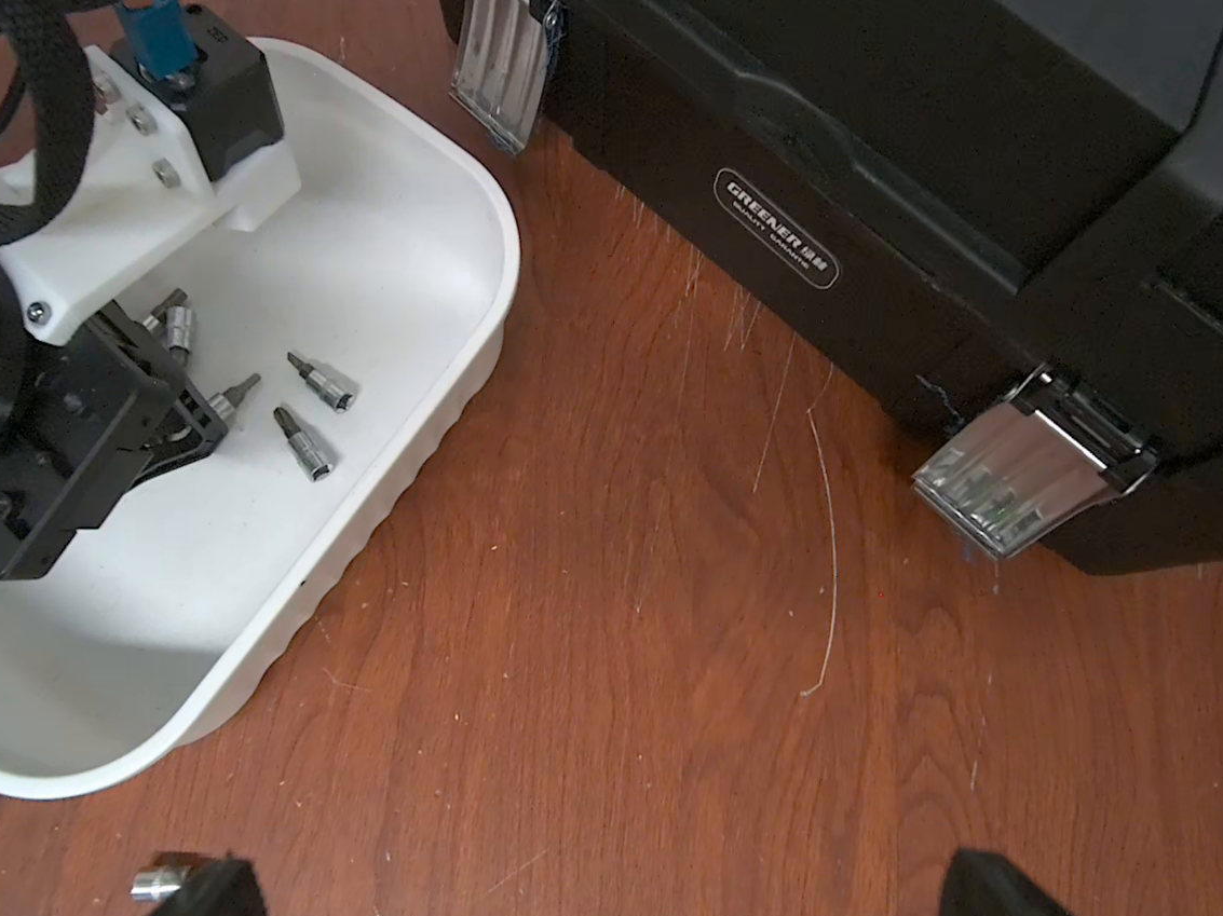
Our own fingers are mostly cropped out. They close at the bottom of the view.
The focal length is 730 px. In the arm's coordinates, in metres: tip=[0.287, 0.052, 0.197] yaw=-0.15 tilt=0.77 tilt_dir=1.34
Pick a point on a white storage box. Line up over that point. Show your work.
White storage box: at (49, 682)
Going straight down, the gripper lands at: (574, 792)
Gap right in the picture: about -0.191 m
Gap up in the picture: about 0.034 m
Picture right, in the arm's axes = (cos(yaw), sin(yaw)) = (cos(-0.15), sin(-0.15)) = (0.989, -0.149)
Picture up, in the arm's axes = (-sin(yaw), cos(yaw)) = (0.149, 0.989)
Move = gap right * picture right + gap up * picture up = -0.191 * (0.989, -0.149) + 0.034 * (0.149, 0.989) = (-0.184, 0.062) m
New position = tip + move = (0.287, 0.052) + (-0.184, 0.062) = (0.103, 0.114) m
Distance to move = sqrt((-0.184)^2 + 0.062^2) = 0.194 m
Lined up before the move (within 0.02 m)? 0.194 >= 0.02, so no
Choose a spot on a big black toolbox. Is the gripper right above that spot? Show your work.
Big black toolbox: at (1005, 103)
Going straight down, the gripper lands at: (574, 792)
Gap right in the picture: about 0.100 m
Gap up in the picture: about 0.162 m
Picture right, in the arm's axes = (cos(yaw), sin(yaw)) = (cos(-0.15), sin(-0.15)) = (0.989, -0.149)
Picture up, in the arm's axes = (-sin(yaw), cos(yaw)) = (0.149, 0.989)
Move = gap right * picture right + gap up * picture up = 0.100 * (0.989, -0.149) + 0.162 * (0.149, 0.989) = (0.123, 0.145) m
New position = tip + move = (0.287, 0.052) + (0.123, 0.145) = (0.410, 0.197) m
Distance to move = sqrt(0.123^2 + 0.145^2) = 0.190 m
Lined up (within 0.02 m)? 0.190 >= 0.02, so no
